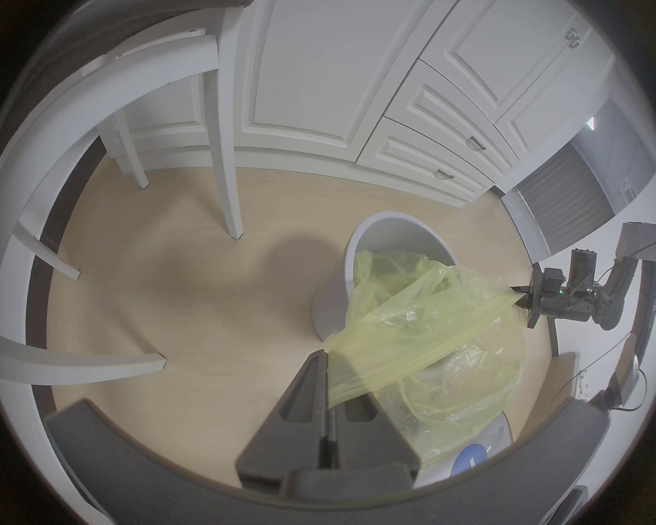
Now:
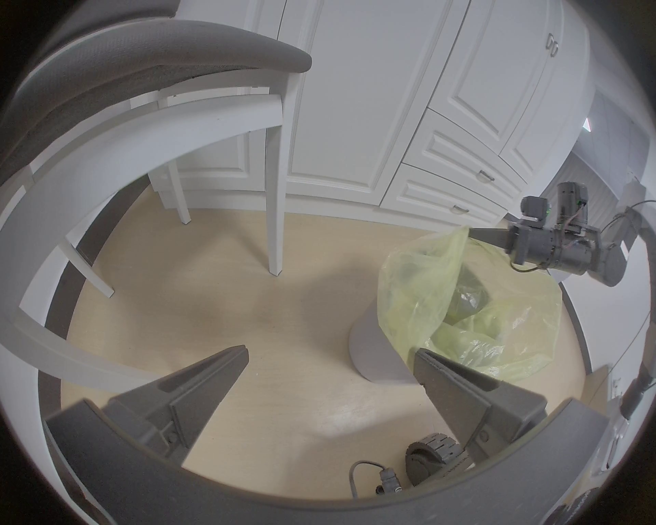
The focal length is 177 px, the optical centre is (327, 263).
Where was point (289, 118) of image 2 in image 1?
[229, 60]
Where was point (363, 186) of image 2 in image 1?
[338, 140]
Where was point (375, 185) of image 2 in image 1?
[351, 139]
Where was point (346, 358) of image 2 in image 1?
[309, 325]
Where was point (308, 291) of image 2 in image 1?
[270, 255]
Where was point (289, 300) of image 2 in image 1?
[250, 265]
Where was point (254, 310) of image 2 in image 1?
[214, 277]
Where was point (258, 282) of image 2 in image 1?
[218, 247]
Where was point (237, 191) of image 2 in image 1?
[196, 147]
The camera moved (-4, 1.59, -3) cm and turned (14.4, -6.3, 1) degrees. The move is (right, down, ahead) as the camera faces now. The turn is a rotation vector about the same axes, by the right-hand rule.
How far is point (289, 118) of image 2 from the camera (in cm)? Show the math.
Match in image 1: (229, 60)
Lens distortion: too large to triangulate
Depth ≈ 18.6 cm
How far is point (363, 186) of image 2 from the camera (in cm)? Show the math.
Match in image 1: (338, 140)
Lens distortion: too large to triangulate
Depth ≈ 55.3 cm
